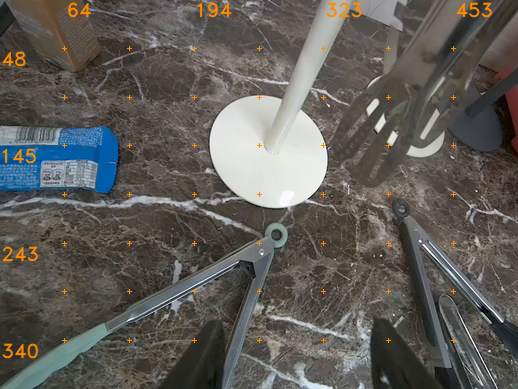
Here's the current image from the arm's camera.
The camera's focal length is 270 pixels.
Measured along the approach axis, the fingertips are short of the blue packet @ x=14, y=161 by 6 inches.
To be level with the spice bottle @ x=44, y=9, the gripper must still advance 8 inches.
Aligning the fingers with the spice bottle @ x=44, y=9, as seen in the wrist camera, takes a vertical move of 4 inches up.
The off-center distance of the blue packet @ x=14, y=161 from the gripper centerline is 9 inches to the left.
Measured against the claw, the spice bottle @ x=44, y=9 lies left.
